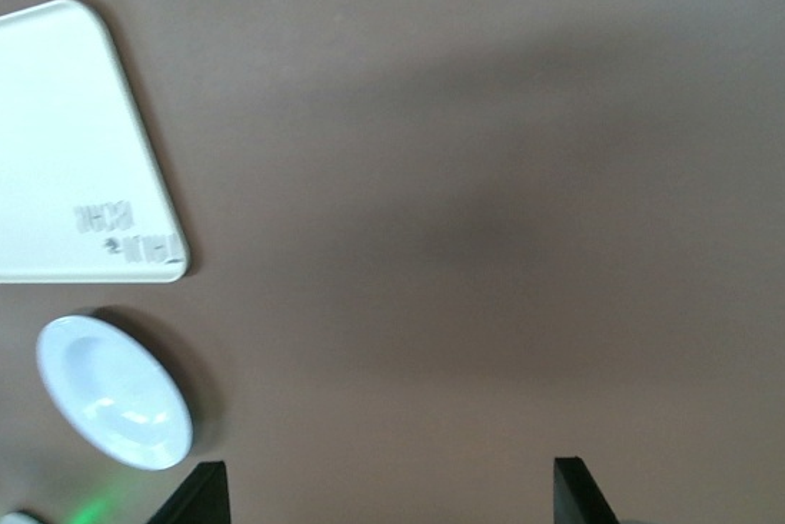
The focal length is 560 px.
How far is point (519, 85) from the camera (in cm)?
37.5
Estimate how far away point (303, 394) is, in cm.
58.3
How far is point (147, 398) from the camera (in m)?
0.67
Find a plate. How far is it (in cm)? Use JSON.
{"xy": [116, 394], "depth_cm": 69.6}
